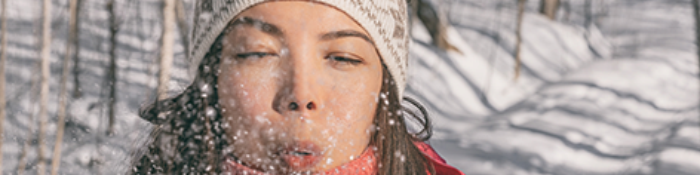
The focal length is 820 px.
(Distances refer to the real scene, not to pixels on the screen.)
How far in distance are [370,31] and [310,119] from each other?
0.17 m

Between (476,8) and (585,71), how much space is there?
4.12 m

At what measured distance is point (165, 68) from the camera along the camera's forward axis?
345cm

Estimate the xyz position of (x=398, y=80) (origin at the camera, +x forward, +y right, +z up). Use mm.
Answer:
(1102, 65, 9)

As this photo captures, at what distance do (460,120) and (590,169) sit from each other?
1969mm

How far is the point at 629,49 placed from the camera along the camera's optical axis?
13965 millimetres

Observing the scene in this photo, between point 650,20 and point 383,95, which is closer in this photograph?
point 383,95

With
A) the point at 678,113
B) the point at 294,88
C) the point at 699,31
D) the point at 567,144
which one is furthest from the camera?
the point at 678,113

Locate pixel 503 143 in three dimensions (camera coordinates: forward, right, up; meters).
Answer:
(7.28, 1.36, -0.50)

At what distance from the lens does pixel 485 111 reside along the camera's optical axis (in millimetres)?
9669

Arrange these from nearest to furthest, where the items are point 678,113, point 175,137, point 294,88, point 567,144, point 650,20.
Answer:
point 294,88
point 175,137
point 567,144
point 678,113
point 650,20

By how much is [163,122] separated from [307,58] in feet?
0.98

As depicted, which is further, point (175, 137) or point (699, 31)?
point (699, 31)

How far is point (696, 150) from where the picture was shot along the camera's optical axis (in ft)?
23.6

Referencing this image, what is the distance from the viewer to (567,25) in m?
15.0

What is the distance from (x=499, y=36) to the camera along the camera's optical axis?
12306 mm

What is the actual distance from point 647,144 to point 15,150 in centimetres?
610

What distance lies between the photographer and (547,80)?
11595 millimetres

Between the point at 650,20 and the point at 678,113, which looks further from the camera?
the point at 650,20

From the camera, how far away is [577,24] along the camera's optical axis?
16.1m

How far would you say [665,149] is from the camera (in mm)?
7226

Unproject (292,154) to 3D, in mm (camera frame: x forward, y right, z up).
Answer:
(895, -63, -74)

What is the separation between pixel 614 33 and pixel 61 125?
1509 centimetres
